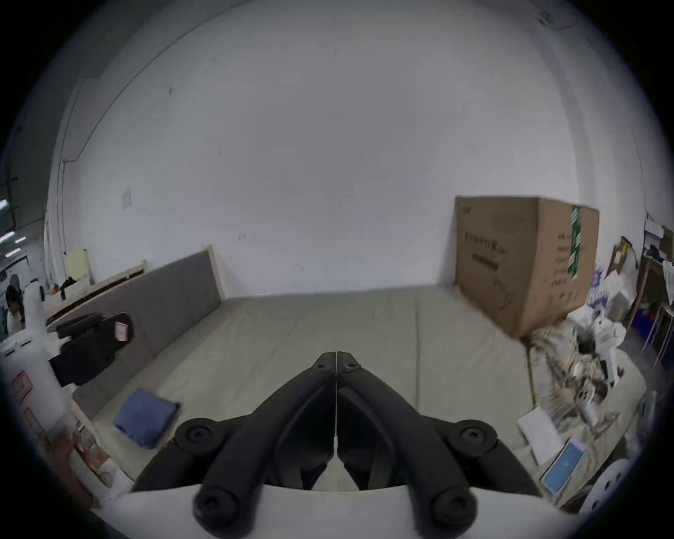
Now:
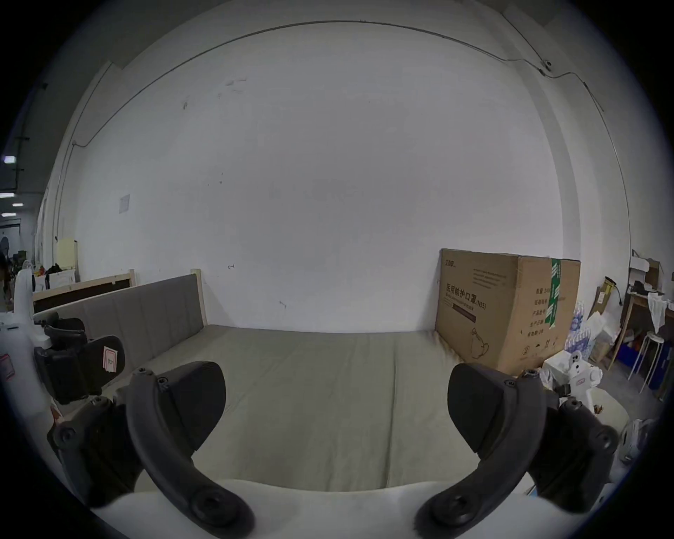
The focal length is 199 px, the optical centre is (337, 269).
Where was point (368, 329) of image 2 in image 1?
[387, 284]
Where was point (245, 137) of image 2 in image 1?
[239, 107]
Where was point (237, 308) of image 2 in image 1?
[253, 277]
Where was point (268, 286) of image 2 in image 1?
[281, 250]
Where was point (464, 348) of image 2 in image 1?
[487, 300]
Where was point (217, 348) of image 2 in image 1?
[237, 319]
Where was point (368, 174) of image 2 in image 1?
[372, 125]
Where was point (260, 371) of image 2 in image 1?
[281, 335]
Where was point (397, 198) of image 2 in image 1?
[405, 147]
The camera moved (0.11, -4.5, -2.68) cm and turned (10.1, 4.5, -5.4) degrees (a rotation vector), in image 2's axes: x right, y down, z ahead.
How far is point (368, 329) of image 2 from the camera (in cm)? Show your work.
Same point in image 1: (387, 284)
Lens distortion: small
Without the rotation = (387, 284) rotated by (-10.1, -4.5, 5.4) degrees = (369, 324)
Parallax in y = 324 − 329 = -5 px, too small to triangulate
Depth by eye ≈ 112.3 cm
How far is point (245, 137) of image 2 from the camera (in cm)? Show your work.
Same point in image 1: (239, 107)
Lens distortion: too large to triangulate
Depth by eye ≈ 101.2 cm
